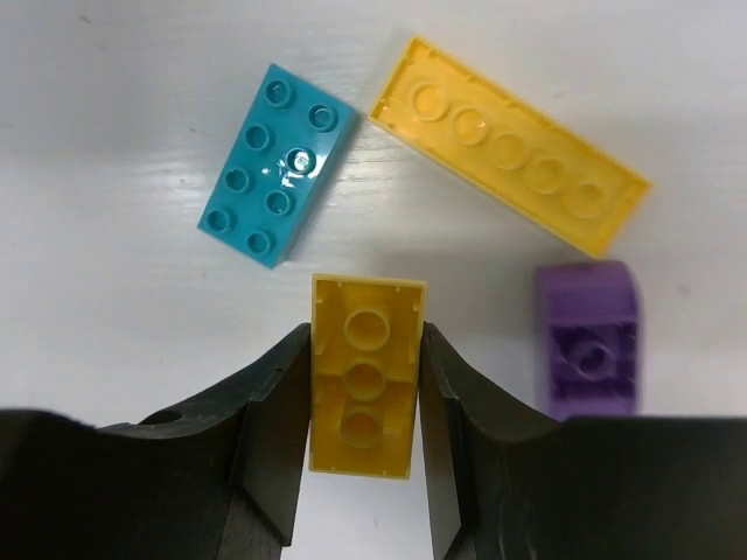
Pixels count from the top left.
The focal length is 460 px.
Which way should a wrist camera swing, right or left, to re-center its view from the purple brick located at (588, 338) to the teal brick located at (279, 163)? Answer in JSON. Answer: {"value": "left"}
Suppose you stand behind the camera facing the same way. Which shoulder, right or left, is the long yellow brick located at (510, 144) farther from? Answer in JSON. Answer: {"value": "left"}
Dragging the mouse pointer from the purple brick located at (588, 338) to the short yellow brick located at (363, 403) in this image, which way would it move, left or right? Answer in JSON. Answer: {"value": "left"}
